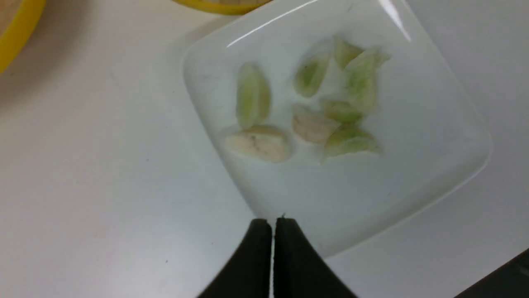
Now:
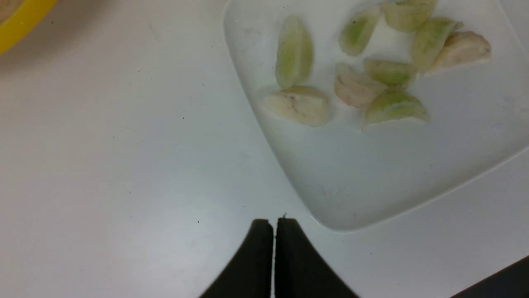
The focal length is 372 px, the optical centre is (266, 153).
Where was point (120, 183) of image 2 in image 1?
[83, 231]
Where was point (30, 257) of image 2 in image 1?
out of view
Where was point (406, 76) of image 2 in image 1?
[359, 114]
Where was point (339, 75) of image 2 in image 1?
[295, 115]
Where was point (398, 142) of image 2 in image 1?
[355, 175]
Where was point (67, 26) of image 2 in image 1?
[30, 77]
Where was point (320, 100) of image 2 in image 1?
[279, 139]
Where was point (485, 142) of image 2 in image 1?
[435, 171]
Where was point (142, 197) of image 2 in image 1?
[106, 243]
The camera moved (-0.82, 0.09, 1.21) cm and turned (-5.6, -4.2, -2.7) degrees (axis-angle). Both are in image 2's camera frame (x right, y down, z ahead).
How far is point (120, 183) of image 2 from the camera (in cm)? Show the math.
Match in image 1: (83, 231)
Lens distortion: small
Without the rotation = (83, 231) rotated by (5.6, 4.2, 2.7) degrees = (116, 184)
Disparity in x = 116 - 120 = -4 px, too small to triangulate
Depth ≈ 32.9 cm
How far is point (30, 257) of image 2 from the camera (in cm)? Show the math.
Match in image 1: out of view, so can't triangulate
Depth ≈ 32.4 cm
